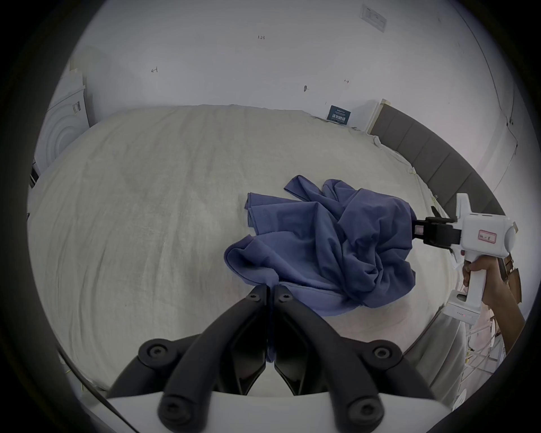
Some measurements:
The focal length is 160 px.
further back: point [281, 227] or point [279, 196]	Point [279, 196].
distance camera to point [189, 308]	6.2 inches.
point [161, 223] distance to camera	8.6 inches.
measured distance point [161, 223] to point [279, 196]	8.6 inches.
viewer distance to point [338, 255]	8.0 inches.
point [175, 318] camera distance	5.7 inches.
